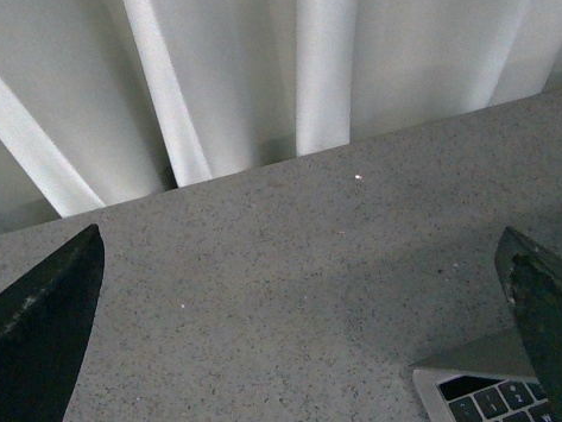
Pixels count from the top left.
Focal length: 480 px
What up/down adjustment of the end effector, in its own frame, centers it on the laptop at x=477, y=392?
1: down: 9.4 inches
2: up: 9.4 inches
1: down: 9.4 inches
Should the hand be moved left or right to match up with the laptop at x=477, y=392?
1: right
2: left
1: right
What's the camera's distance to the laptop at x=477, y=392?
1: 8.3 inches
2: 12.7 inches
2: 12.7 inches
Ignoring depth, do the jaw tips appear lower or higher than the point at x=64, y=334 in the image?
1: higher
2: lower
1: higher
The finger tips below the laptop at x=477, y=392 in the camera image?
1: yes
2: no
2: no
